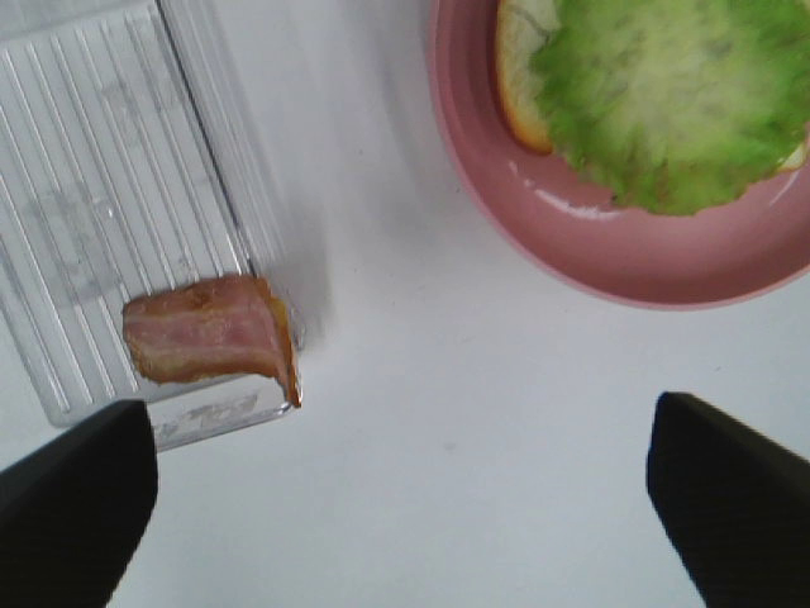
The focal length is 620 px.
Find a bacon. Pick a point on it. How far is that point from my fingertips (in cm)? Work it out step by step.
Where the fingertips would meet: at (402, 440), depth ≈ 12.1 cm
Bacon: at (209, 332), depth ≈ 28.1 cm
Ahead = object depth − fingertip depth = 28.1 − 12.1 = 16.0 cm
Right of the fingertips ≈ -8.7 cm
Down from the fingertips ≈ -0.6 cm
Distance = √(ahead² + right² + down²) = √(16.0² + (-8.7)² + (-0.6)²) = 18.2 cm
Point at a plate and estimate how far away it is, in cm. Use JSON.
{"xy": [633, 271], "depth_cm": 28.1}
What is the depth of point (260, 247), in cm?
28.3
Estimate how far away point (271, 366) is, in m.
0.270
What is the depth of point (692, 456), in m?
0.106
